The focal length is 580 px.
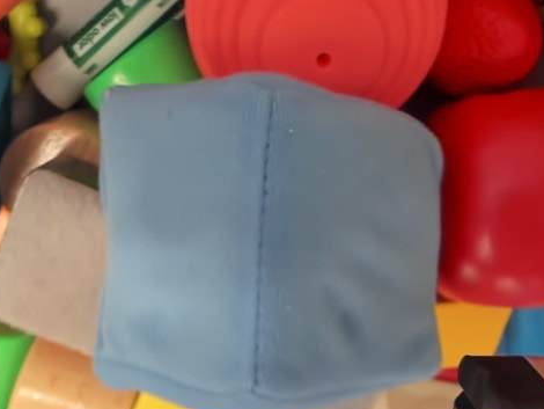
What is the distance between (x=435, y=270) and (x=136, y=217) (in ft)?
0.273

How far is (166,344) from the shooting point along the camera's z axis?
5.47 inches

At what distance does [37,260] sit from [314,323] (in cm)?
9.1

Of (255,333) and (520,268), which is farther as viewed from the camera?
(520,268)

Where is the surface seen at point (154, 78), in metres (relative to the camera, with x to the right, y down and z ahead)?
(-0.039, -0.042, 0.194)

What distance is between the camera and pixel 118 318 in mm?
151

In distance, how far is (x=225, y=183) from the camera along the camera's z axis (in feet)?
0.427

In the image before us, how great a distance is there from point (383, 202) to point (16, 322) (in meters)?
0.118

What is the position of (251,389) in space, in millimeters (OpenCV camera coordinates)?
(-4, 39, 123)

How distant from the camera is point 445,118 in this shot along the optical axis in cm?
20.3

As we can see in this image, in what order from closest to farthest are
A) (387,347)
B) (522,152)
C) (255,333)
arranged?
(255,333)
(387,347)
(522,152)

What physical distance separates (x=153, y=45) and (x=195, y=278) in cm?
9.4

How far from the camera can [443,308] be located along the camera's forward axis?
0.222 meters

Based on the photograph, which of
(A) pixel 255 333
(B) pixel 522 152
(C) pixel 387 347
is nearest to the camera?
(A) pixel 255 333

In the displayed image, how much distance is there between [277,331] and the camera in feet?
0.413

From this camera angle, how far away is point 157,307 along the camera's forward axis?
14.1 cm

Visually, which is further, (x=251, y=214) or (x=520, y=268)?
(x=520, y=268)

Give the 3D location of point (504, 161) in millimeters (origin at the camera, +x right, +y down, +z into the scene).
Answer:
(72, -13, 186)

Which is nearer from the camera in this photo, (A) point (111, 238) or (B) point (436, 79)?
(A) point (111, 238)

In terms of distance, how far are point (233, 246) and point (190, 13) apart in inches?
3.22

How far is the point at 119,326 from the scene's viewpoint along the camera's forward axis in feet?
0.495

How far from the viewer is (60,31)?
22.6 centimetres

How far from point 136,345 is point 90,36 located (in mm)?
121
